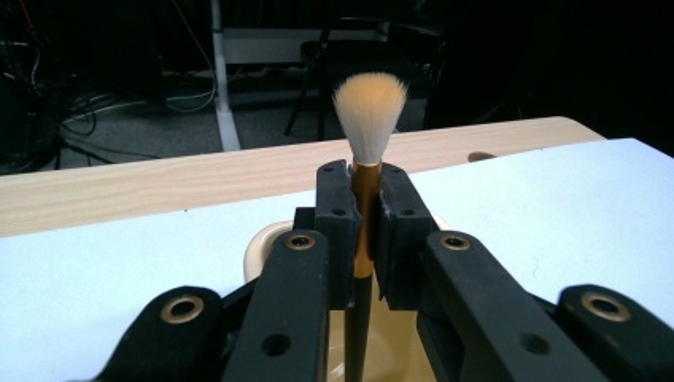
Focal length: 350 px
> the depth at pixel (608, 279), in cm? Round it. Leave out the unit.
27
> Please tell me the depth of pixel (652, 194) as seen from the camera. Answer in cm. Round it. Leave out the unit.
38
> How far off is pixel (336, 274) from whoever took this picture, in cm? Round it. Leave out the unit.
8
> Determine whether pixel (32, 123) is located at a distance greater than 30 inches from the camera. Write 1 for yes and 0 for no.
1
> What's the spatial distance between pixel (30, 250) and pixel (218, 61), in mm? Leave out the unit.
1342
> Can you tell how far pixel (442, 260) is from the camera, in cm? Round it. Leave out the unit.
7
